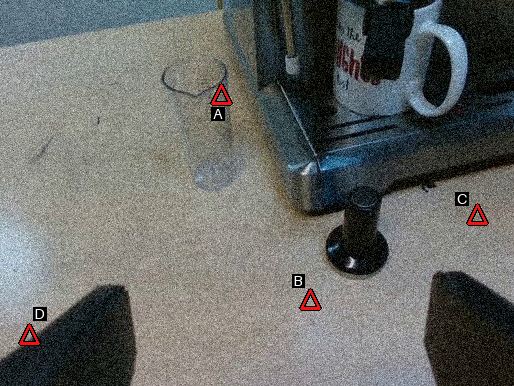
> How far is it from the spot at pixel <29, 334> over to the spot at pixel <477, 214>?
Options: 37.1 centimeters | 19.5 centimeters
37.1 centimeters
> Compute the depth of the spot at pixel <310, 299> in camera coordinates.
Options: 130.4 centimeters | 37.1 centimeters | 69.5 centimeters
37.1 centimeters
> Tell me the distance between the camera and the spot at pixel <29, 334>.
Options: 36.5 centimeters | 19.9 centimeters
36.5 centimeters
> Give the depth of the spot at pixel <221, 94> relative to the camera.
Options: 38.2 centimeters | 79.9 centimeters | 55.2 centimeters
38.2 centimeters
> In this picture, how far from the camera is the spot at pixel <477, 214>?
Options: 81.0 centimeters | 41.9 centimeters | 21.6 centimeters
41.9 centimeters
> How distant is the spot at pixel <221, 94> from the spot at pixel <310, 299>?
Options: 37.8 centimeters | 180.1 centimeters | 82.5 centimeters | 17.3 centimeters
17.3 centimeters
